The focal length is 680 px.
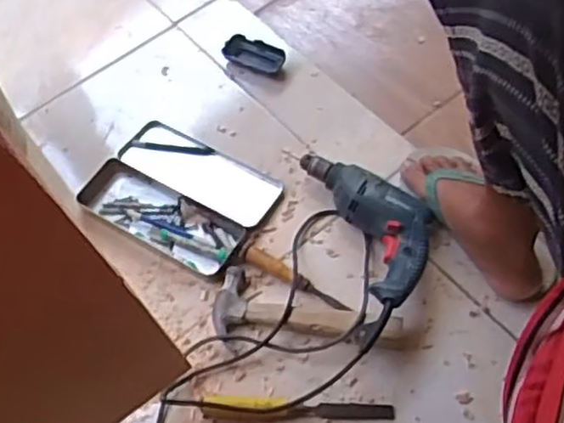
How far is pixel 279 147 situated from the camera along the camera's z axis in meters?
1.069

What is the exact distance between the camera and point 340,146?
106.4 cm

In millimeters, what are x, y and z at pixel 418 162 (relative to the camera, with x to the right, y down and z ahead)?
(204, -73, 1018)

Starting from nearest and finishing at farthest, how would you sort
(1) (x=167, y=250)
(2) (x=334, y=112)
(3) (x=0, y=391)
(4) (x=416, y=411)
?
(3) (x=0, y=391) < (4) (x=416, y=411) < (1) (x=167, y=250) < (2) (x=334, y=112)

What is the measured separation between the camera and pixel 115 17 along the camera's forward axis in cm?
121.9

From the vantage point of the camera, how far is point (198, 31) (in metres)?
1.213

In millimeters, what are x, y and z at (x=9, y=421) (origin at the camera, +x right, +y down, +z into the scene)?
(-291, 224, 719)

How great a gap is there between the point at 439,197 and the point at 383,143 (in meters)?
0.156

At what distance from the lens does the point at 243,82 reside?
113.6cm

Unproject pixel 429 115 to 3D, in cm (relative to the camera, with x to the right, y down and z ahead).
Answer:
(24.4, -15.8, 112.6)

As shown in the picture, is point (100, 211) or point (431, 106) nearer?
point (100, 211)

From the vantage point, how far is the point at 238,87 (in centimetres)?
115.2

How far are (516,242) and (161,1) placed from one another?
0.769 m

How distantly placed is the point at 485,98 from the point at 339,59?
0.641m

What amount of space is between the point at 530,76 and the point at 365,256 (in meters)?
0.471

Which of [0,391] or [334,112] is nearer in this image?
[0,391]

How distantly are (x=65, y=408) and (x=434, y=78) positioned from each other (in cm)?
79.8

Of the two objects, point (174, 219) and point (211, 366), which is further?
point (174, 219)

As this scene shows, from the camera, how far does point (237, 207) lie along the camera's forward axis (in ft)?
3.307

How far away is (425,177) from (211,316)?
14.52 inches

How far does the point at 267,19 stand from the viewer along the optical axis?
1274 mm

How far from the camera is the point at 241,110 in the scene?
3.609 feet

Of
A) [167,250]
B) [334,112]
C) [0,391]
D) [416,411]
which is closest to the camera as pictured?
[0,391]
